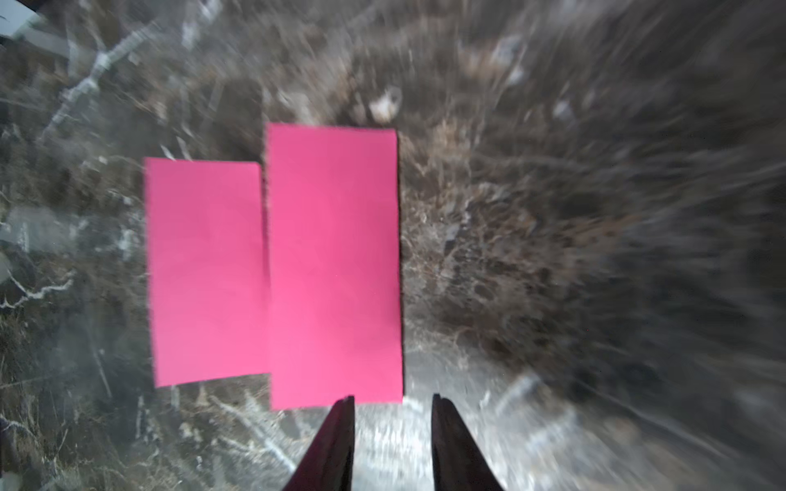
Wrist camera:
Prompt: The pink paper at column 309, row 270 — left of the gripper or not?
Options: Yes | No
Response: Yes

Prompt: Teleop check — nudging the hand 10 cm forward, would it still be short of the pink paper at column 309, row 270?
Options: Yes | No
Response: No

Prompt: In the camera's picture, would you move the gripper up or down to point at the pink paper at column 309, row 270?
Options: down | up
Response: up

